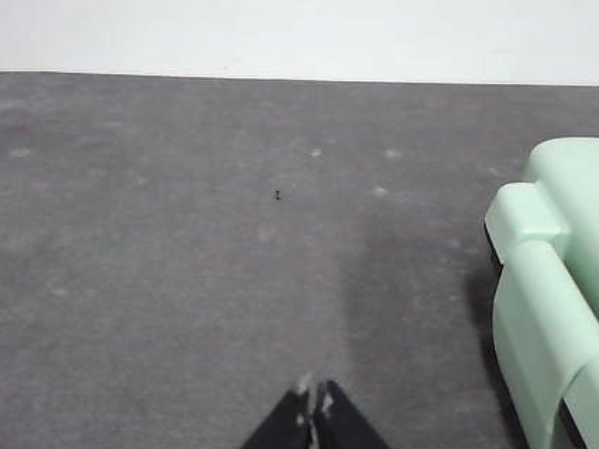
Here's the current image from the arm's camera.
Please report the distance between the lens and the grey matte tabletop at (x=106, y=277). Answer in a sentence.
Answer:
The scene depth at the grey matte tabletop at (x=106, y=277) is 37.2 cm.
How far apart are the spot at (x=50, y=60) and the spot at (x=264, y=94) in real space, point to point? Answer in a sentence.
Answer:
The spot at (x=264, y=94) lies at a distance from the spot at (x=50, y=60) of about 23.5 cm.
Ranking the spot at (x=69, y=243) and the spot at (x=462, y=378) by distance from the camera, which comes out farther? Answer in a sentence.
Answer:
Checking the spot at (x=69, y=243) against the spot at (x=462, y=378), the farther from the camera turns out to be the spot at (x=69, y=243).
